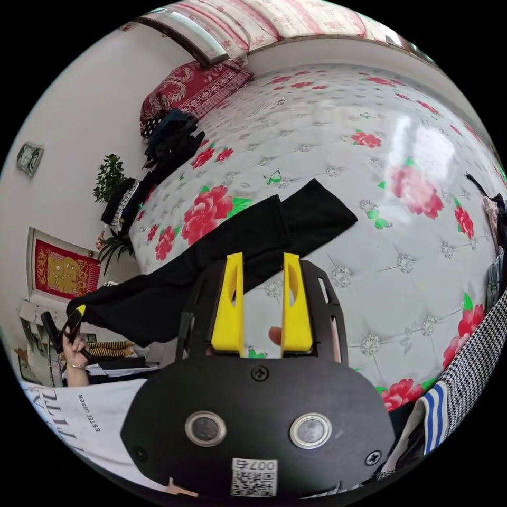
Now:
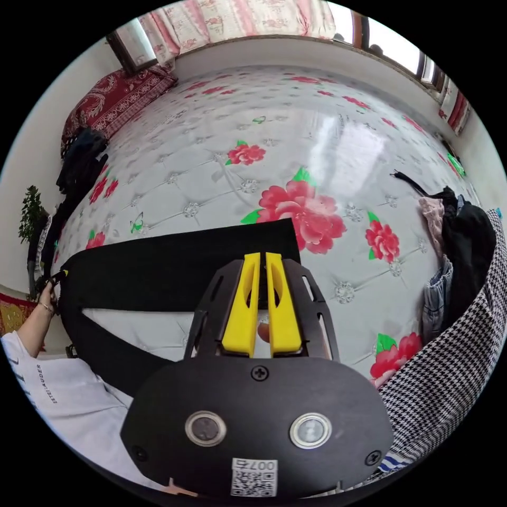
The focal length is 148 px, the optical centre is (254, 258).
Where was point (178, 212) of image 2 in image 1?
[322, 172]
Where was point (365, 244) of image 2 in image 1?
[455, 220]
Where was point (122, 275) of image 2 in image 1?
[260, 216]
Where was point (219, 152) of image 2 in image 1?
[344, 135]
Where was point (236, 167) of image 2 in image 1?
[362, 148]
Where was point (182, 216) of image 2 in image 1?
[327, 175]
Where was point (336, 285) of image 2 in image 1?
[442, 243]
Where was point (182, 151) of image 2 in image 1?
[306, 130]
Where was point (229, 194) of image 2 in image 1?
[364, 166]
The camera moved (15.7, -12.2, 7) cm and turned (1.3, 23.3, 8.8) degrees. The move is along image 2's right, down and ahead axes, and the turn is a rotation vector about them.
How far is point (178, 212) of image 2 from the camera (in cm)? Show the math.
In image 1: (322, 172)
Lens distortion: too large to triangulate
Depth by eye ≈ 28.1 cm
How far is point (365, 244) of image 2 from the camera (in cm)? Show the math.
In image 1: (455, 220)
Lens distortion: too large to triangulate
Depth by eye ≈ 22.6 cm
